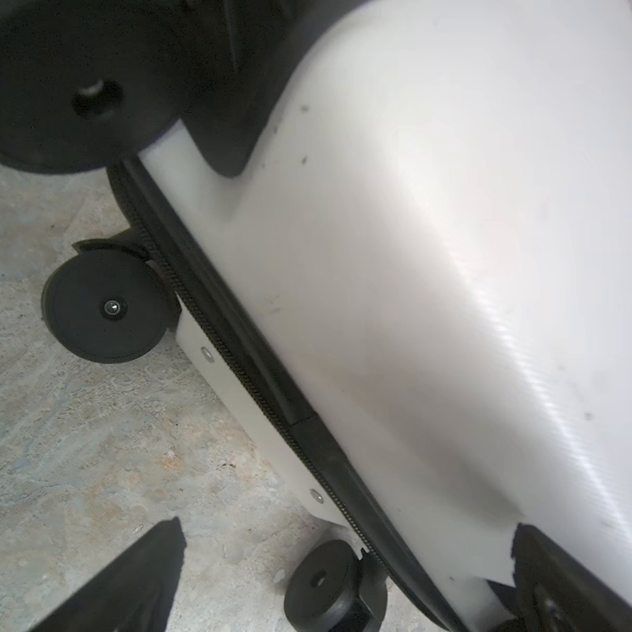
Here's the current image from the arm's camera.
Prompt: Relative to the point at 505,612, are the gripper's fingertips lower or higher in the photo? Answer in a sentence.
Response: In the photo, the gripper's fingertips appear higher than the point at 505,612.

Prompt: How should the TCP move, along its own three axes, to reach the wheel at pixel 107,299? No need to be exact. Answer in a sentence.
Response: Measured from the fingertips in the gripper frame, the wheel at pixel 107,299 lies 127 mm to the left, 18 mm up and 117 mm forward.

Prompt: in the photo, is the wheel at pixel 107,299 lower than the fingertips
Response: No.

